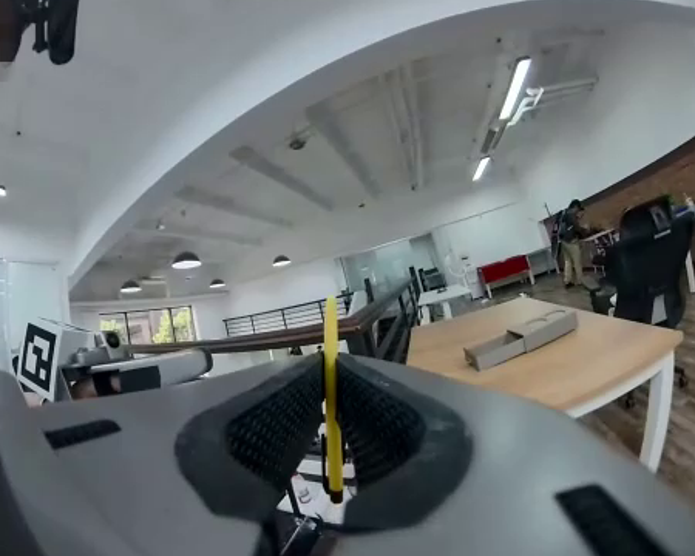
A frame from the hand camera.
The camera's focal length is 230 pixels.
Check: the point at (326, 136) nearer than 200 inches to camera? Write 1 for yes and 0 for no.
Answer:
1
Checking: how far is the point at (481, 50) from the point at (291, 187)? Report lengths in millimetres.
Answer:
It's about 4030 millimetres.
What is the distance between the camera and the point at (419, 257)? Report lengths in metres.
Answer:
I'd estimate 6.893 metres.
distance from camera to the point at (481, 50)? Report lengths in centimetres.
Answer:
The depth is 182.2 centimetres.
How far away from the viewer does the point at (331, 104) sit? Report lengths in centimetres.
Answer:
Approximately 255.6 centimetres.
